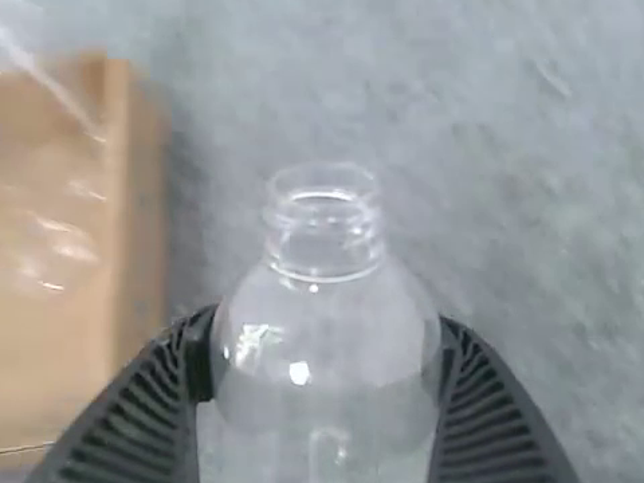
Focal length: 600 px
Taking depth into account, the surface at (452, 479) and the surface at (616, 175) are 22.5 cm apart.
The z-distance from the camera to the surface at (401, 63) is 30.9 cm.
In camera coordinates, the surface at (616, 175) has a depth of 27.1 cm.
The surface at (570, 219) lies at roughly 26.5 cm from the camera.
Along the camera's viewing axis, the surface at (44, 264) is 28.0 cm out.
